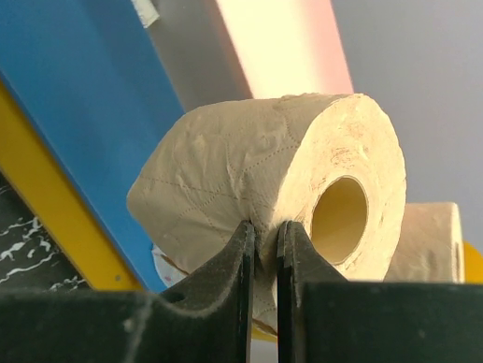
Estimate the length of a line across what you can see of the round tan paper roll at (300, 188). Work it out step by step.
Physical size ≈ 12.7 cm
Edge pixels: (164, 251), (397, 144)
Apparent size = √((397 - 164)² + (251 - 144)²) = 256 px
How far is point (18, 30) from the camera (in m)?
0.364
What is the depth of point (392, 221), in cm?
20.1
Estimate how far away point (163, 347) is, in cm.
4.3
